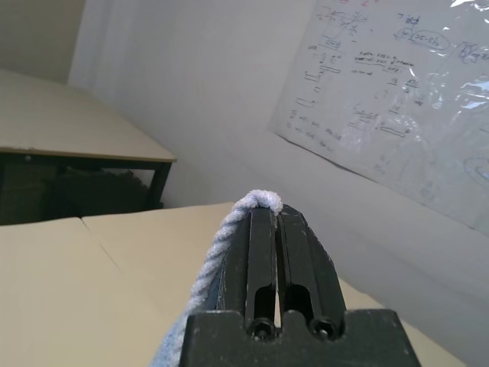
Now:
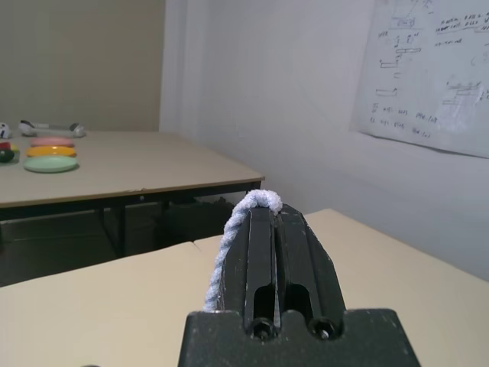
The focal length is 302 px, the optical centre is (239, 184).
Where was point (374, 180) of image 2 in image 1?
[279, 182]
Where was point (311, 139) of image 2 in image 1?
[230, 131]
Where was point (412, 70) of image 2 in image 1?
[329, 88]
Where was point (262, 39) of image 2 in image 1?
[200, 16]
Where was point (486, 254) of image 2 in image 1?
[355, 260]
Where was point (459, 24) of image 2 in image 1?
[373, 59]
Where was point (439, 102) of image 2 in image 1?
[345, 123]
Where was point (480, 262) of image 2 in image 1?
[350, 266]
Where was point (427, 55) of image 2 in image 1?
[344, 78]
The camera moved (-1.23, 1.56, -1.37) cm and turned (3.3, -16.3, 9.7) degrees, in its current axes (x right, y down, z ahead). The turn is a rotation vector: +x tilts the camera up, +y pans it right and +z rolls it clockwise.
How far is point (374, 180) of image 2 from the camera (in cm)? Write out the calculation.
Same point in image 1: (279, 182)
Lens distortion: small
Corrected for the turn = (279, 182) rotated by (-3.3, 16.3, -9.7) degrees = (373, 185)
Parallax in y = 185 - 180 = 5 px, too small to triangulate
Depth by eye ≈ 100.6 cm
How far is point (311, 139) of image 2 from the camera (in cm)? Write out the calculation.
Same point in image 1: (230, 131)
Lens distortion: small
Corrected for the turn = (230, 131) rotated by (-3.3, 16.3, -9.7) degrees = (309, 142)
Parallax in y = 142 - 139 = 3 px, too small to triangulate
Depth by eye ≈ 118.3 cm
